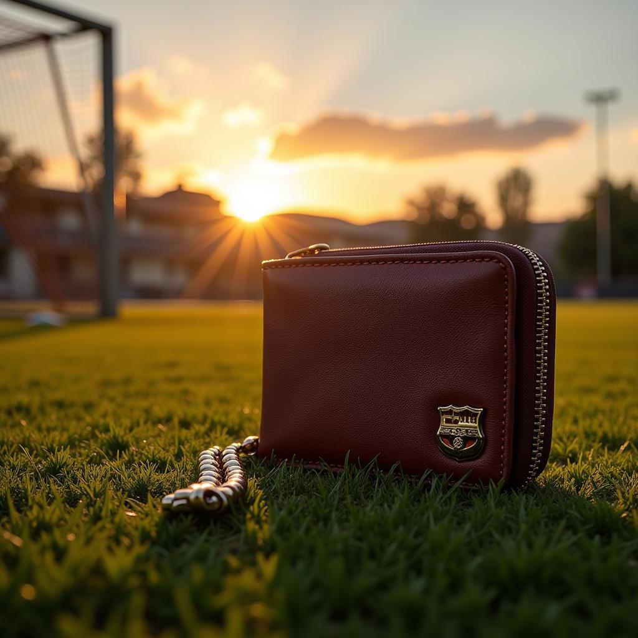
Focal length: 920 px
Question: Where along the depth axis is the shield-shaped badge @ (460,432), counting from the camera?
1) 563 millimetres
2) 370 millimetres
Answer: 2

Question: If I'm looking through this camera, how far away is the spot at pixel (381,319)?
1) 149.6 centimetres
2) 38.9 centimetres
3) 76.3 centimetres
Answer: 2

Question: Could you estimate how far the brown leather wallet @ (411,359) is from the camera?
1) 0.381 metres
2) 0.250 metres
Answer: 1

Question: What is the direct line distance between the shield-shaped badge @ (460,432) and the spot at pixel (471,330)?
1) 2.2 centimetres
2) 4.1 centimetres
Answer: 2

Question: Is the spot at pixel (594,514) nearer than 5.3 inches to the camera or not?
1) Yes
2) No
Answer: 2

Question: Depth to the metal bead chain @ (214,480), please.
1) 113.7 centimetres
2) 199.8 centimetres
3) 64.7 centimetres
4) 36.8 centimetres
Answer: 4

